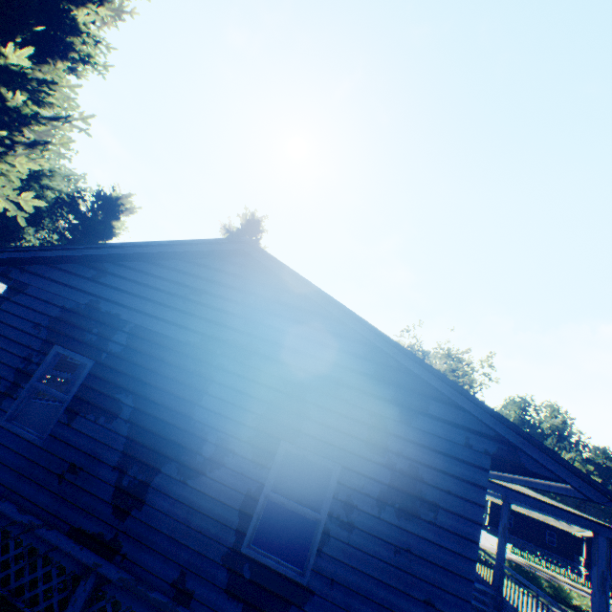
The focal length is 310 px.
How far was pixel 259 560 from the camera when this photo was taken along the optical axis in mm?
4422

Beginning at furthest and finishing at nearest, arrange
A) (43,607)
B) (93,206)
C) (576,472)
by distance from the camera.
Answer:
(93,206)
(43,607)
(576,472)

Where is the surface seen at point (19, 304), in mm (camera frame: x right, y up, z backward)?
(-6263, 31, -6691)

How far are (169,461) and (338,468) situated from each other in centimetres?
280

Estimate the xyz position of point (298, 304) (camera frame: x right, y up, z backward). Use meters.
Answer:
(-0.14, 0.03, -6.04)

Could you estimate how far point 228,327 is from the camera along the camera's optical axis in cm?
598

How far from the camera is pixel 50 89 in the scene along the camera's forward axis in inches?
358

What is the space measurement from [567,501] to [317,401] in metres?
107

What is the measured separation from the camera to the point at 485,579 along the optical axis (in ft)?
40.7

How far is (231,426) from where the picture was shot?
5.23 meters

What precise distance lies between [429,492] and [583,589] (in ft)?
132

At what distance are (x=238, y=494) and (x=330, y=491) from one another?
4.73ft

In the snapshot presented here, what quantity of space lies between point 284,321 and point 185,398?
2.26 meters

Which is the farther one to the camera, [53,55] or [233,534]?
[53,55]

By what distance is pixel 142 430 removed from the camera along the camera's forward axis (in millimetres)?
5340

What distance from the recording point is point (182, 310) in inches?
246

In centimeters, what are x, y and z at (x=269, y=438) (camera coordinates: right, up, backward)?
(-61, -220, -509)

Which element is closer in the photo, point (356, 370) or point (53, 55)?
point (356, 370)

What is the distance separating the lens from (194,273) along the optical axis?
6586 millimetres

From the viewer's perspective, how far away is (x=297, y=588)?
426cm

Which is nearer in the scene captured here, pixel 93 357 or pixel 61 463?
pixel 61 463

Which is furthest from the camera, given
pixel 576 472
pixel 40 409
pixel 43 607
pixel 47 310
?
pixel 40 409

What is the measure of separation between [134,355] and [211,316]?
5.36 ft
